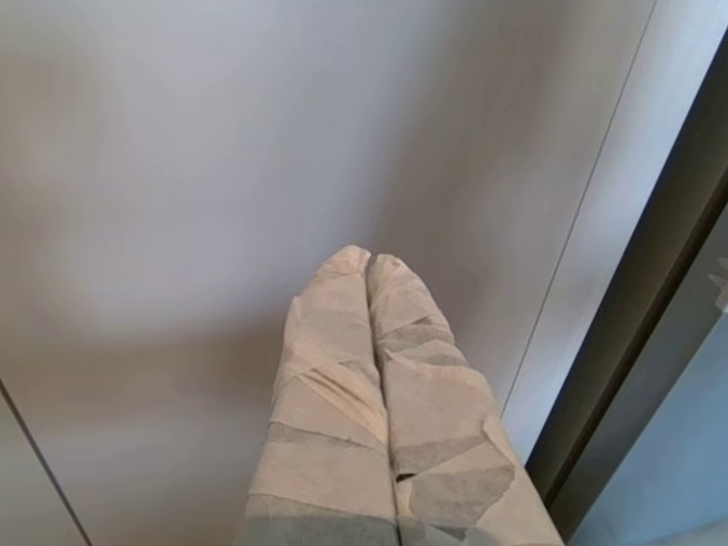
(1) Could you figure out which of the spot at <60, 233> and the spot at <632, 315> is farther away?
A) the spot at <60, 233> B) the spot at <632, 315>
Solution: B
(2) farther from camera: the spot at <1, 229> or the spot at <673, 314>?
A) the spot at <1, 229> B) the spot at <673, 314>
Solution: B
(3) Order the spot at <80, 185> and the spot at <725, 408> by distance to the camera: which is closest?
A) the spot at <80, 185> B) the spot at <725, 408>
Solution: A
